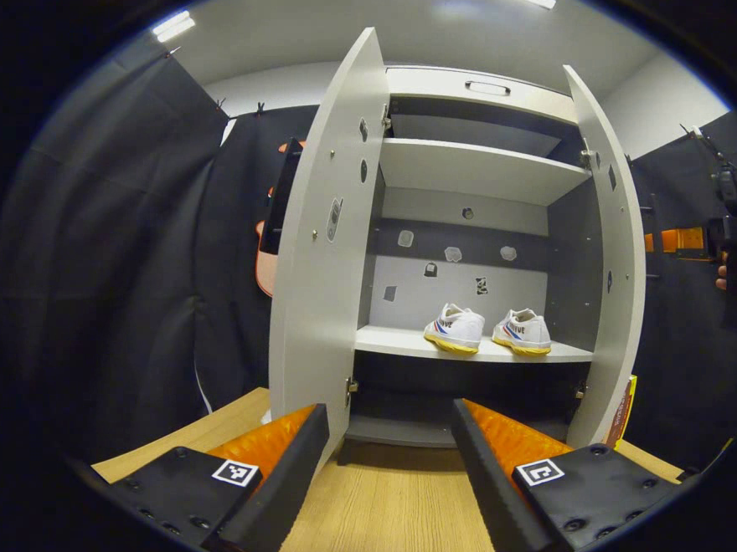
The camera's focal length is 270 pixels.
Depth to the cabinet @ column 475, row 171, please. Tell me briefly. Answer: From the lens, the cabinet @ column 475, row 171 is about 583 mm away.
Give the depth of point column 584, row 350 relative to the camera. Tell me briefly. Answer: The depth of point column 584, row 350 is 401 mm.
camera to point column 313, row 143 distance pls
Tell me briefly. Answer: Along the camera's viewing axis, point column 313, row 143 is 219 mm out.
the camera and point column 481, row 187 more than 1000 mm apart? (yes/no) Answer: no
